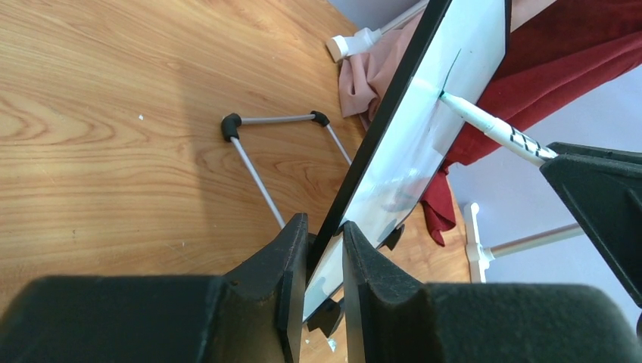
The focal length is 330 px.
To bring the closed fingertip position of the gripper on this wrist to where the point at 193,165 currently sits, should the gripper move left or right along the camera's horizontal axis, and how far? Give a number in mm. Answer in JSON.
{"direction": "left", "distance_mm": 84}

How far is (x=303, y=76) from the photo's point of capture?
0.377 metres

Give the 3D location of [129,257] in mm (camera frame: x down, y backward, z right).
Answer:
(35, -157, -96)

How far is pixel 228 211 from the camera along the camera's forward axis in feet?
0.714

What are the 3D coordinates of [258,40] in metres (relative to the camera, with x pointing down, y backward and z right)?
(-0.145, -0.326, -0.068)

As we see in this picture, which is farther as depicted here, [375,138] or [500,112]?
[500,112]

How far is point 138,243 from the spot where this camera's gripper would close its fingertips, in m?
0.096

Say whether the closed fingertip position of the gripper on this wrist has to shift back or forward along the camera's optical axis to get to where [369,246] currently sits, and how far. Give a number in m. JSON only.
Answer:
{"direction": "back", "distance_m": 0.042}

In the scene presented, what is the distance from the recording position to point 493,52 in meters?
0.219

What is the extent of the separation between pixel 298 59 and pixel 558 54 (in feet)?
1.015

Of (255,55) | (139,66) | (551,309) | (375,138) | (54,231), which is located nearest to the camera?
(551,309)

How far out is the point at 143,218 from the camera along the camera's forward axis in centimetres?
17.0

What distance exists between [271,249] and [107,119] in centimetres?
13.5

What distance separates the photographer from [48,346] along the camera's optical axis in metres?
0.030

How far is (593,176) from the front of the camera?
154mm

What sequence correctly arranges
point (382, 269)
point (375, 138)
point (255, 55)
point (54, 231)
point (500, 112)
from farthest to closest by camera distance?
point (500, 112) > point (255, 55) > point (54, 231) > point (375, 138) > point (382, 269)

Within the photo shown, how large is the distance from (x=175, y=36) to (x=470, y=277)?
2.103ft

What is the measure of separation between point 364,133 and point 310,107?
0.123 metres

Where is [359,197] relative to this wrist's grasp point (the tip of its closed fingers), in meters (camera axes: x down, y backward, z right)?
(-0.013, 0.014, 0.014)

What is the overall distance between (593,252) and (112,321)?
0.905 m

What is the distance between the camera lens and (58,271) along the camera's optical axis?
134 mm

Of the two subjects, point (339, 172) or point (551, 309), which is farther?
point (339, 172)

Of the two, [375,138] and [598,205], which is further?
[598,205]

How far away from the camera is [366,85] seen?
16.75 inches

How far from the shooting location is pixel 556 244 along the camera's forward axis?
0.735 m

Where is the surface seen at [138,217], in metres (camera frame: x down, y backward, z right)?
(0.017, -0.168, -0.097)

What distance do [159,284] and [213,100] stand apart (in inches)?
9.16
